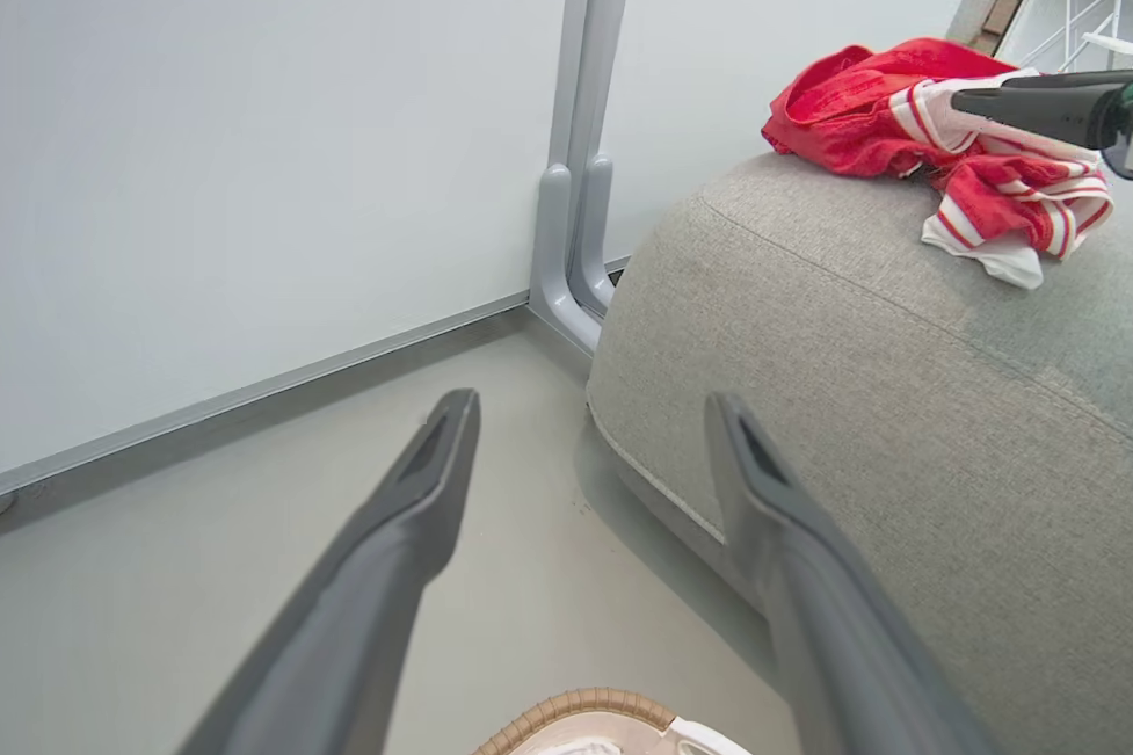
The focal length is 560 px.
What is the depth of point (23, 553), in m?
0.463
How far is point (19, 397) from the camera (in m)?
0.421
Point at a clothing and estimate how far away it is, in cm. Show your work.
Pixel: (866, 120)
Endpoints: (822, 60), (1094, 226)
Size in the image = sqrt((1094 - 822)^2 + (226 - 60)^2) = 319 px
True size ≈ 20.9 cm
Distance = focal length * true size / size in the image = 560 * 20.9 / 319 = 36.7 cm
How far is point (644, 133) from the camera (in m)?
0.701
